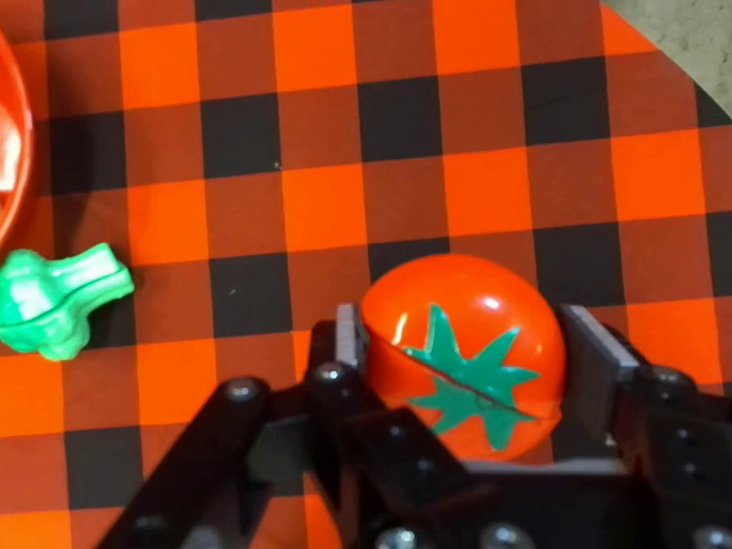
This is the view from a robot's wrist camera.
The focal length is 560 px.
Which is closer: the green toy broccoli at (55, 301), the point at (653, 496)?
The point at (653, 496)
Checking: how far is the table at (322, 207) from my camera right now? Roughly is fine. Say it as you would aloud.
Eleven inches
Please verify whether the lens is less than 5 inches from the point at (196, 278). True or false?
False
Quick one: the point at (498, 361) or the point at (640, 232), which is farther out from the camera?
The point at (640, 232)
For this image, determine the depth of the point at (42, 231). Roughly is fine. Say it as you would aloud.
Eleven inches
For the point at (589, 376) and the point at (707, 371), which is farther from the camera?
The point at (707, 371)
